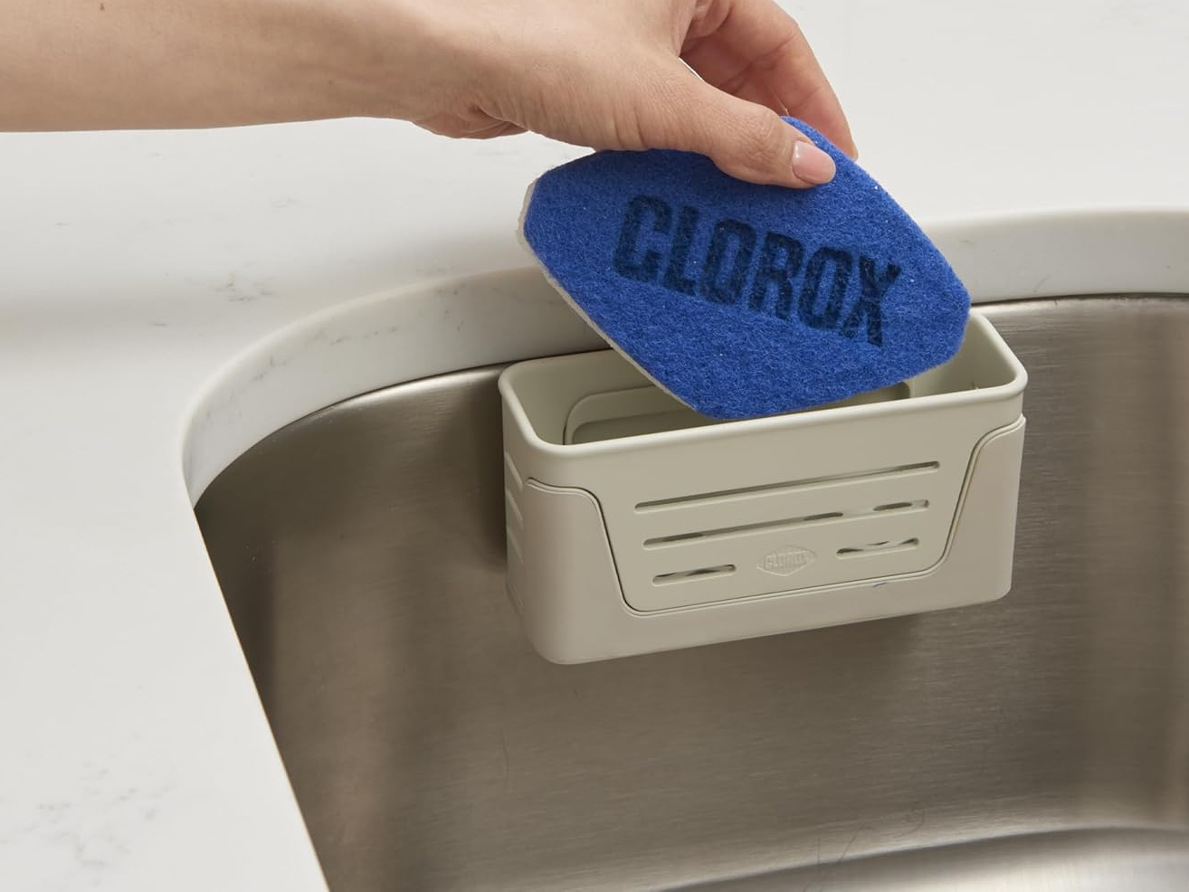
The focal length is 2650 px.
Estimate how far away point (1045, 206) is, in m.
0.729
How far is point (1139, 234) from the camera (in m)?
0.735
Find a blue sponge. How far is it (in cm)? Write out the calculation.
Position in the image: (746, 279)
Opposite edges: (522, 222), (962, 332)
Size in pixels = sqrt((962 - 522)^2 + (332 - 222)^2) = 454 px
Actual size ≈ 11.6 cm
Depth = focal length * actual size / size in pixels = 2650 * 11.6 / 454 = 67.7 cm
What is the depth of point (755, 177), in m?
0.674
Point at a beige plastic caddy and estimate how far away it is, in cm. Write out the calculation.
Position in the image: (753, 504)
Opposite edges: (508, 525), (1017, 479)
Size in pixels = sqrt((1017 - 508)^2 + (525 - 479)^2) = 511 px
Actual size ≈ 13.6 cm
Depth = focal length * actual size / size in pixels = 2650 * 13.6 / 511 = 70.5 cm
